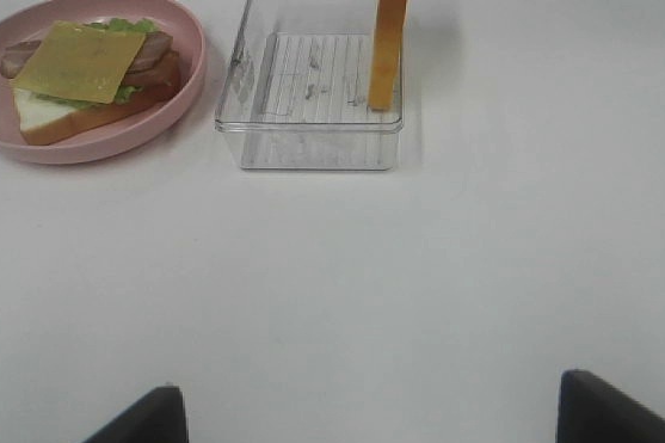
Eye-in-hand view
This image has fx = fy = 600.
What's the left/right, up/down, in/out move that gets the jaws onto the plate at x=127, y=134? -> Left by 0.167 meters, up by 0.005 meters, forward by 0.350 meters
